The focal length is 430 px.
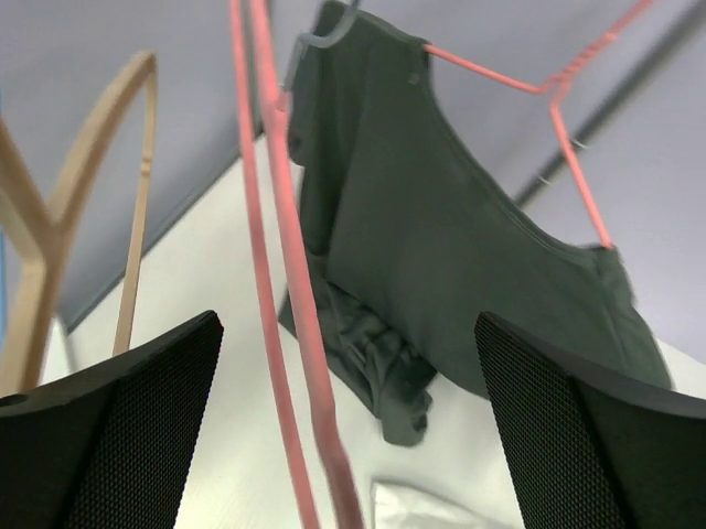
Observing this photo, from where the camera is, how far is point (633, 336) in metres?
0.28

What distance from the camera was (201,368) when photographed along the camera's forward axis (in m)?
0.13

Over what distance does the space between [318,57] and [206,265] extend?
0.34 metres

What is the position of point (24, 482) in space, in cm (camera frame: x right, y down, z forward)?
(-4.8, 3.1, 6.2)

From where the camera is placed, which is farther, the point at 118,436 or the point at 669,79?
the point at 669,79

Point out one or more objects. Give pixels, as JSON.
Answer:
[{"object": "salmon-pink hanger", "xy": [295, 254]}]

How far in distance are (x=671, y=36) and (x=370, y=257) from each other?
0.32 meters

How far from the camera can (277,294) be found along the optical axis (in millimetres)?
611

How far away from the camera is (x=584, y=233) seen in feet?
2.05

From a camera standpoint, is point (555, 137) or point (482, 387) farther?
point (555, 137)

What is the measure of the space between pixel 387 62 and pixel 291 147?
203 mm

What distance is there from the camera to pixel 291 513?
49.0 cm

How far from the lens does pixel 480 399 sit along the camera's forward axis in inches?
23.59

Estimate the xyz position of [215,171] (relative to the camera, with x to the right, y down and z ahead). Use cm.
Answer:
(-22.4, -15.7, 69.1)

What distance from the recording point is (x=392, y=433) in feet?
1.73

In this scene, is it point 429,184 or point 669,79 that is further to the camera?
point 669,79

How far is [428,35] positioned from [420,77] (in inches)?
9.85

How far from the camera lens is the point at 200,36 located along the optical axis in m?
0.52
